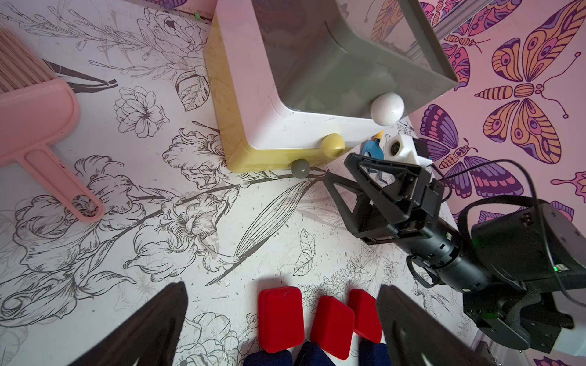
Should the gripper go up or down in the onboard camera view so it's aimed squarely at the pink brush? -> Up.
Forward distance along the gripper's pointing direction, fingertips to the pink brush? -> 14.4 cm.
Given the gripper's current pointing direction, how far ahead of the fingertips is the white knob? -> 13.3 cm.
What planar nudge makes the fingers point straight at the white knob? -> 9.6 cm to the right; 5.7 cm up.
Determine if the pink brush is positioned left of the end effector. -> Yes.
